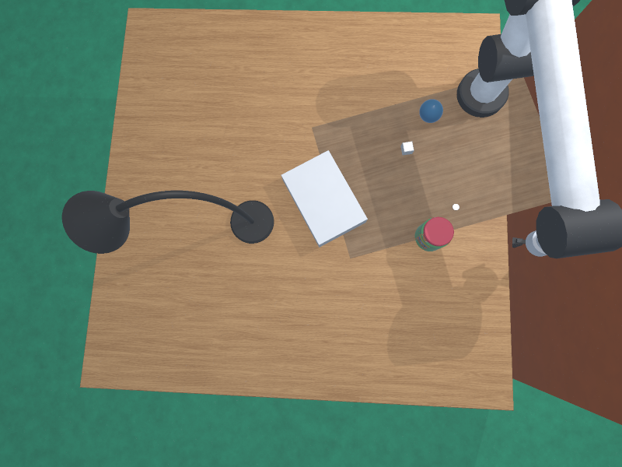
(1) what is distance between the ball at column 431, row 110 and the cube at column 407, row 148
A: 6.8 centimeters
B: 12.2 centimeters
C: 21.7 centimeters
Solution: B
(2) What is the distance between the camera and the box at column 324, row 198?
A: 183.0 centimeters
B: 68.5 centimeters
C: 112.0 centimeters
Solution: C
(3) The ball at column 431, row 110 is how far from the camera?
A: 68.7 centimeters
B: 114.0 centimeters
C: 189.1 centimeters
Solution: B
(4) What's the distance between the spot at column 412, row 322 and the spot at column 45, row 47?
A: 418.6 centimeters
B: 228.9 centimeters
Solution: B
